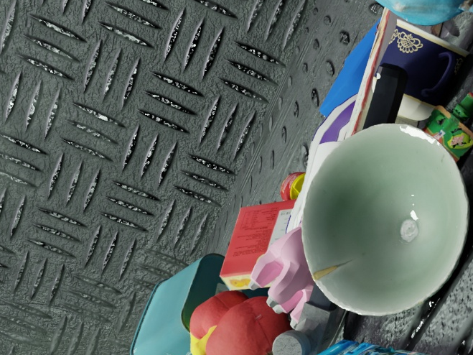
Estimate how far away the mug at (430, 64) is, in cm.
71.1
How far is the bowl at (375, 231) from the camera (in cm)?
60.5
